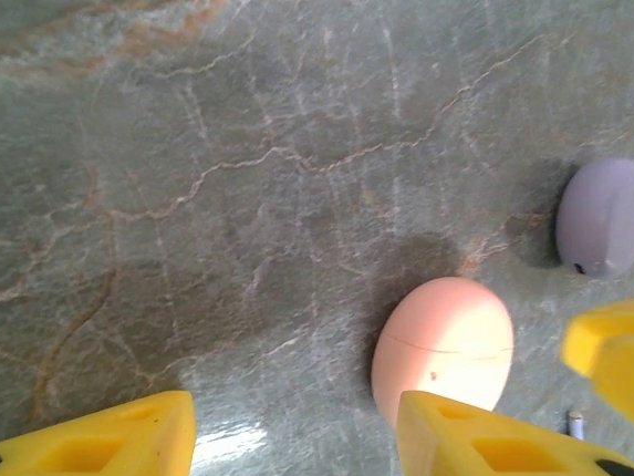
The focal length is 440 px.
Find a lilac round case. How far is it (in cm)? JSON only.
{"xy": [602, 214], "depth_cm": 16.0}
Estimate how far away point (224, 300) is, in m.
0.096
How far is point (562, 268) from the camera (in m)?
0.188
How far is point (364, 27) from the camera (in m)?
0.106
